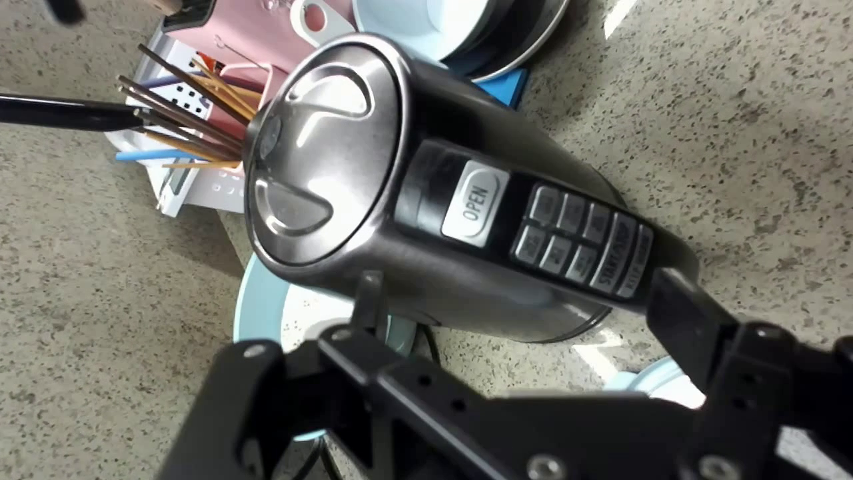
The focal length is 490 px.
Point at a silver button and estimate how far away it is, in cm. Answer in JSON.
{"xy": [558, 249], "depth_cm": 17.9}
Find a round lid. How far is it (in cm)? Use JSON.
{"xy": [324, 134], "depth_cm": 21.3}
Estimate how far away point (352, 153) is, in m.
0.199
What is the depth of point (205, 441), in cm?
8.2
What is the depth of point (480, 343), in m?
0.428
